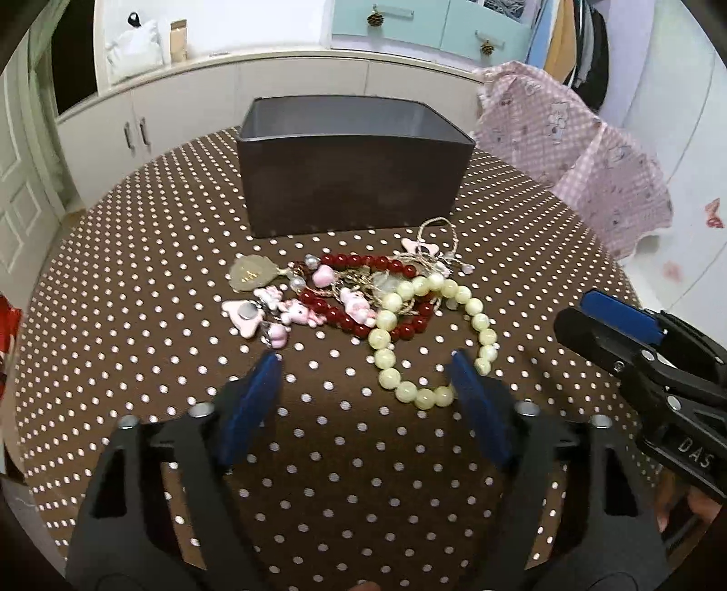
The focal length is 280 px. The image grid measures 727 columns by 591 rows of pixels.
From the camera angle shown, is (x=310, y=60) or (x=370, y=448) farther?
(x=310, y=60)

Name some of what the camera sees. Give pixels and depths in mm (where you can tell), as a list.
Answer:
- beige pendant (250,273): 147 mm
- dotted brown table (136,364): 103 mm
- pale green bead bracelet (432,337)
- red bead bracelet (364,291)
- dark open box (355,168): 148 mm

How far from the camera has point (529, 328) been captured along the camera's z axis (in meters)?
0.150

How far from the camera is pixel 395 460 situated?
0.323 ft

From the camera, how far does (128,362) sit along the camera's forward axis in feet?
0.335

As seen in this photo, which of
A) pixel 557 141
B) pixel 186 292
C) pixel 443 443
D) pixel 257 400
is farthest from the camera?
pixel 557 141

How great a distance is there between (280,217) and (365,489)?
0.149 m

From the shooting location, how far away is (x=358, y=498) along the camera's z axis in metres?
0.086

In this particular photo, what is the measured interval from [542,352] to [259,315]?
15.8 cm

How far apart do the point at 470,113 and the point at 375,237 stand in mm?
902

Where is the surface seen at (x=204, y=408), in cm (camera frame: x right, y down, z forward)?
(-4.8, 3.8, 6.8)

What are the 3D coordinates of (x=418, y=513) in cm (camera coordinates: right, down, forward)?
(2.1, 9.3, 8.3)

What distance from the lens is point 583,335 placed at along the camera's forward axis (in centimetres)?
9.2

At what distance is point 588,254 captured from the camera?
0.213 meters

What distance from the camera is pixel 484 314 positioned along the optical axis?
0.139 m

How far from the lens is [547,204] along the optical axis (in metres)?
0.258

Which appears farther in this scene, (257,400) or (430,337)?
(430,337)
